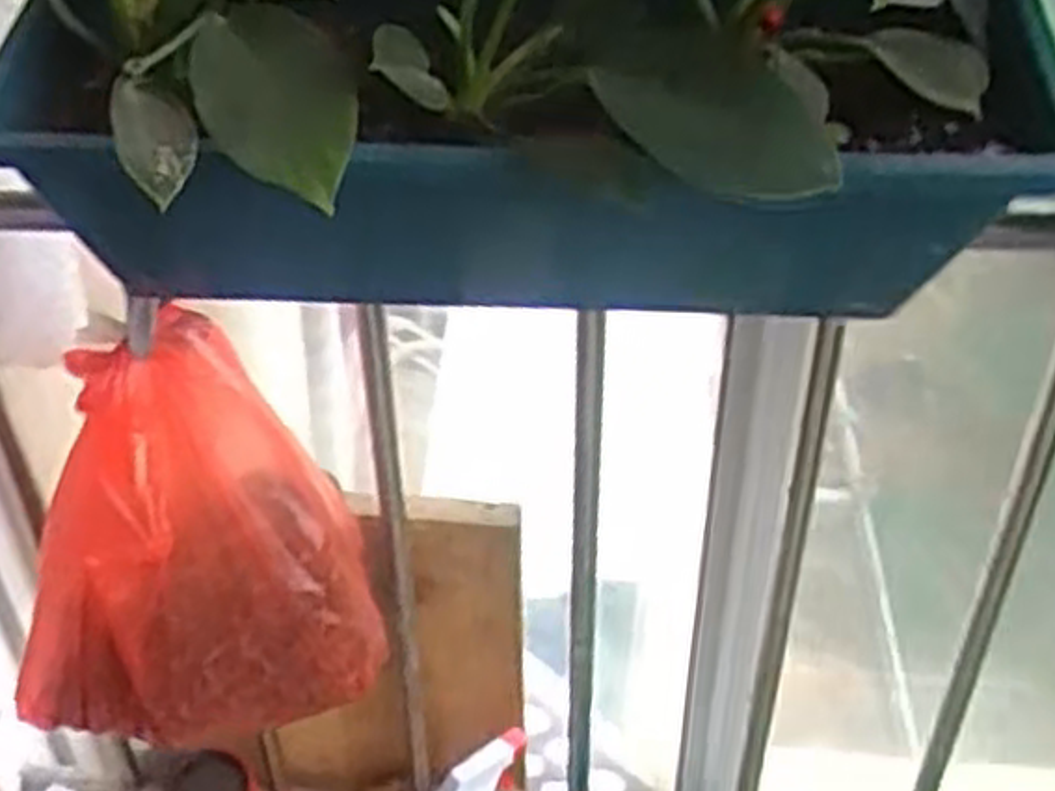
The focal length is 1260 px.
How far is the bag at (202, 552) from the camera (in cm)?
80.6
